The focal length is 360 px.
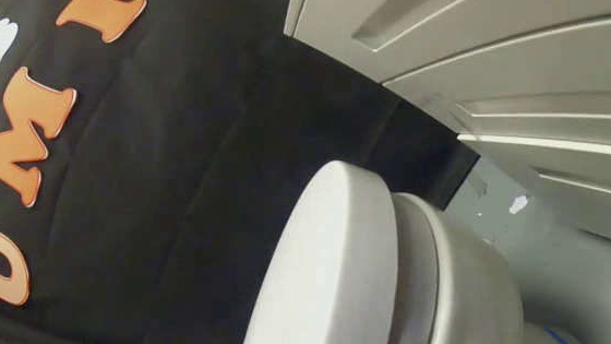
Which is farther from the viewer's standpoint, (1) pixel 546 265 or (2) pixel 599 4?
(1) pixel 546 265

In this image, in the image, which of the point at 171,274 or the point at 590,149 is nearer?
the point at 590,149

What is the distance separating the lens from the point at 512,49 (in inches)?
7.42

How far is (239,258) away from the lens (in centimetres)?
111.2

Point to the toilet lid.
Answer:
(326, 288)

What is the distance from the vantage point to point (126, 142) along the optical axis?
0.96m

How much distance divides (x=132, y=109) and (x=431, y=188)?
1.01 meters

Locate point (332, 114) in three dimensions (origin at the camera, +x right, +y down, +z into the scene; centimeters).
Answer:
(7.3, -20.0, 106.4)

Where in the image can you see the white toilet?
[441,310]

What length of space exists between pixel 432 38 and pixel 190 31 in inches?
34.73

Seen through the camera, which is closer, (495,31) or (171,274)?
(495,31)

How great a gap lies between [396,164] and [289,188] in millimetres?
354

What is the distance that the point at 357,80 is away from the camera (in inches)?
41.28

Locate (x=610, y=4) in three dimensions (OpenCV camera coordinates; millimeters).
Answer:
(117, -95, 95)

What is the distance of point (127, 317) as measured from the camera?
1.05 m

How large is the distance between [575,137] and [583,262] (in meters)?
0.41

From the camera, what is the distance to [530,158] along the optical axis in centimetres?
33.9

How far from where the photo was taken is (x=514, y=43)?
17.9 cm

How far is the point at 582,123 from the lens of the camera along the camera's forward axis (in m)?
0.21
